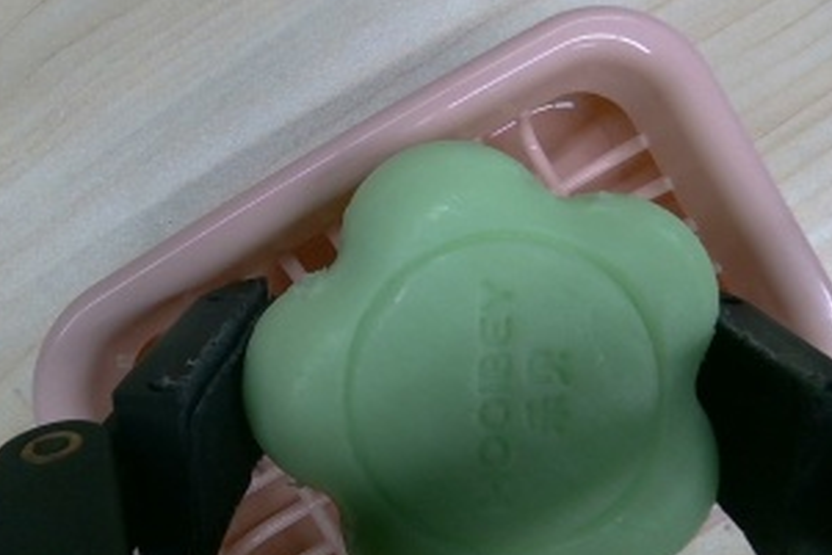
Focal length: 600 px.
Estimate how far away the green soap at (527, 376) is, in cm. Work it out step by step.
True span ≈ 5.6 cm
Endpoints: (247, 376), (692, 376)
Apparent span = 692 - 247 = 445 px
Distance from the camera = focal length × true span / apparent span = 600 × 5.6 / 445 = 7.6 cm
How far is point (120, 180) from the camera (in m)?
0.12
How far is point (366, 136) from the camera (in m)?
0.10
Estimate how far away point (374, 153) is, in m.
0.10
